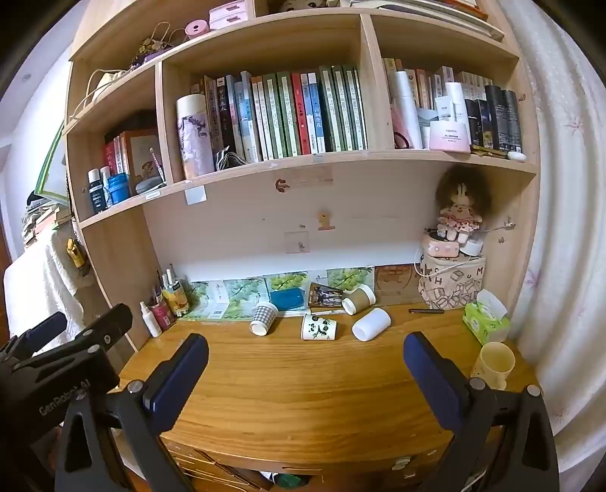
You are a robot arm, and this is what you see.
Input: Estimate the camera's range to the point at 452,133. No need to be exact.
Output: 29 cm.
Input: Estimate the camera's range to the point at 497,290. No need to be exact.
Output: 51 cm.
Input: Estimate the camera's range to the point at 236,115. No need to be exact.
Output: 42 cm.
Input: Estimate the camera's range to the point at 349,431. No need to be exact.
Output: 36 cm.
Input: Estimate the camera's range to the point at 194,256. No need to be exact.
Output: 76 cm.
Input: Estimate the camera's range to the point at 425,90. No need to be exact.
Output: 37 cm.
